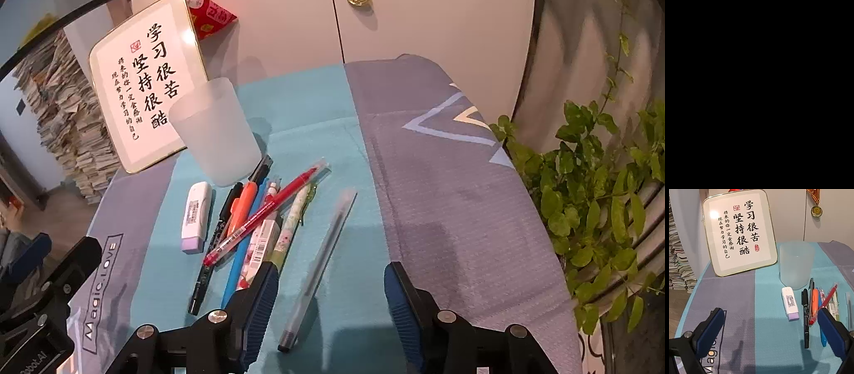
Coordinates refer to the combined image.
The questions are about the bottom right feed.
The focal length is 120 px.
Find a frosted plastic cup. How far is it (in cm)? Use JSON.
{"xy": [796, 263], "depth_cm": 23.5}
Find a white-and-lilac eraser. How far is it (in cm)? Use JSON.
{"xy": [789, 303], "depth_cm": 23.5}
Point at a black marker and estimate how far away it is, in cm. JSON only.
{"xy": [805, 318], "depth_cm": 21.8}
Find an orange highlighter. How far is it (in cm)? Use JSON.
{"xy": [814, 302], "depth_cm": 23.8}
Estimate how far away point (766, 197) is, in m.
0.306
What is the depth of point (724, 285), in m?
0.299
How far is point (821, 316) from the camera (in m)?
0.097
